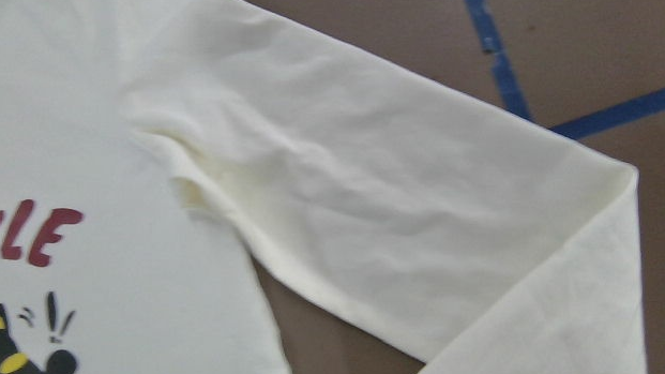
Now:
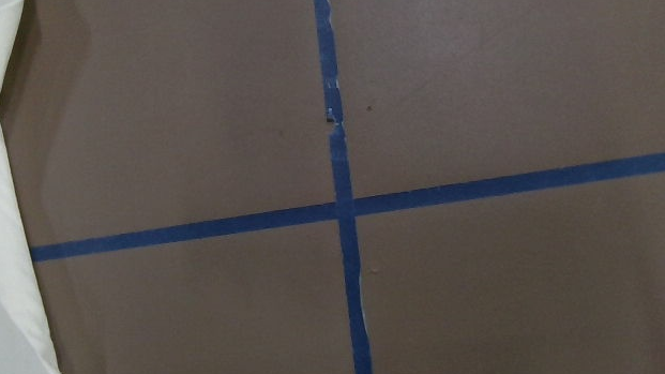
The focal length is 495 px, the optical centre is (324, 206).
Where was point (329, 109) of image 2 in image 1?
[486, 39]
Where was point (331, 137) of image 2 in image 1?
[495, 70]
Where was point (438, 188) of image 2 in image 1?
[637, 98]
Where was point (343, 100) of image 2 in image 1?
[499, 25]
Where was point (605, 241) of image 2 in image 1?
out of view
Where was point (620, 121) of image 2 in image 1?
out of view
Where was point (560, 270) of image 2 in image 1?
out of view
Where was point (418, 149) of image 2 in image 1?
[602, 60]
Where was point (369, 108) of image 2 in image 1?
[533, 27]
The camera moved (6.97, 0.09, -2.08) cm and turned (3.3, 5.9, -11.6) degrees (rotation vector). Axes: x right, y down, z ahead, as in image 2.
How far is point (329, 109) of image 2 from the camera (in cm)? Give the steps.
Same point in image 1: (486, 39)
Lens distortion: small
Corrected for the turn = (486, 39) rotated by (-3.3, -5.9, 11.6) degrees = (455, 104)
Disparity in x = 455 - 329 = 126 px
Pixels from centre = 455 - 324 = 131 px
Depth = (focal length * move right - pixels from centre * move ahead) / disparity = (495 * 6.97 - 131 * (-2.08)) / 126 = (3450.15 - (-272.48)) / 126 = 3722.63 / 126 = 29.5 cm
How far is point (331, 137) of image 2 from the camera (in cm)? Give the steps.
Same point in image 1: (495, 70)
Lens distortion: small
Corrected for the turn = (495, 70) rotated by (-3.3, -5.9, 11.6) degrees = (458, 134)
Disparity in x = 458 - 331 = 127 px
Pixels from centre = 458 - 324 = 134 px
Depth = (focal length * move right - pixels from centre * move ahead) / disparity = (495 * 6.97 - 134 * (-2.08)) / 127 = (3450.15 - (-278.72)) / 127 = 3728.87 / 127 = 29.4 cm
